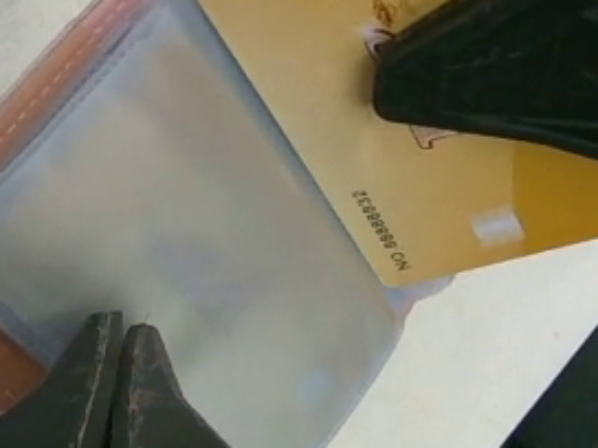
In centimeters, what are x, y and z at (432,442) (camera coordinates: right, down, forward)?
(3.3, 5.6, 22.9)

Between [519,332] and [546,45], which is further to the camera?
[519,332]

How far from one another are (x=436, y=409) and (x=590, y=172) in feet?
0.28

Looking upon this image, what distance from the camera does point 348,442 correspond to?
20.9 centimetres

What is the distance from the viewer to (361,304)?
0.20 meters

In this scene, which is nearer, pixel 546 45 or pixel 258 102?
pixel 546 45

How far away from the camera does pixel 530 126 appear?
15.1 cm

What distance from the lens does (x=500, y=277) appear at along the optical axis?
0.777ft

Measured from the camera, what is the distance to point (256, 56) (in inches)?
6.24

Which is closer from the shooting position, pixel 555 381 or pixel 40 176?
pixel 40 176

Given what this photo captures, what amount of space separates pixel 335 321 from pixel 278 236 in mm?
29

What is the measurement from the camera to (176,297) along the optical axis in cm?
16.3

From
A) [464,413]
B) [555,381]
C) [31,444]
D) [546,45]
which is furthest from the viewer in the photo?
[555,381]

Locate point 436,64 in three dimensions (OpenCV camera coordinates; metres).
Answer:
(0.022, -0.026, 0.147)

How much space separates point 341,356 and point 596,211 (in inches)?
2.42

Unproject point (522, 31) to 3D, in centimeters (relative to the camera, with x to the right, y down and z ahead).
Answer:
(3.4, -2.9, 14.0)

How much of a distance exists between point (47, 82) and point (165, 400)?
0.07m

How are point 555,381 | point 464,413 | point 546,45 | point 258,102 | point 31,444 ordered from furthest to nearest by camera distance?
1. point 555,381
2. point 464,413
3. point 258,102
4. point 546,45
5. point 31,444

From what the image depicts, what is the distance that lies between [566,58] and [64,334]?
95mm

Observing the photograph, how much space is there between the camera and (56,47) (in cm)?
14.4

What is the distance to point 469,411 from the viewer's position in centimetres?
23.8

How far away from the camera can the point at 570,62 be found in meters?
0.14

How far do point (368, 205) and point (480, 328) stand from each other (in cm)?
7.1
